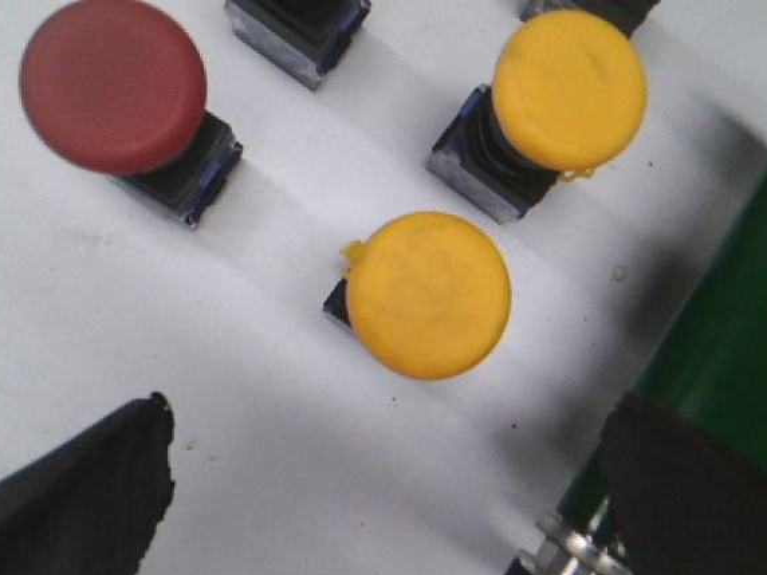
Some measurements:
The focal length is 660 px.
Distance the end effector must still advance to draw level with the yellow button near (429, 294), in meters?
Close to 0.044 metres.

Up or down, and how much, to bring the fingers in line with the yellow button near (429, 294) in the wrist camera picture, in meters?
0.019 metres up in the tool frame.

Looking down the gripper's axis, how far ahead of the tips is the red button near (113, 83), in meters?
Around 0.052 metres forward.

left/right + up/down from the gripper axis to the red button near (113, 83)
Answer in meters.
To line the gripper up with the red button near (113, 83) in its own frame, it should move 0.059 metres left and 0.064 metres up.

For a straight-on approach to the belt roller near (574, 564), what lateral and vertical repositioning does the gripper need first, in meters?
Move 0.043 metres right and 0.043 metres down to align with the belt roller near (574, 564).

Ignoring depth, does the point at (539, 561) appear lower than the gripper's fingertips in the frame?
Yes.

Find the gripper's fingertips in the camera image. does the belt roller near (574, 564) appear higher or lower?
The belt roller near (574, 564) is lower in the camera image.

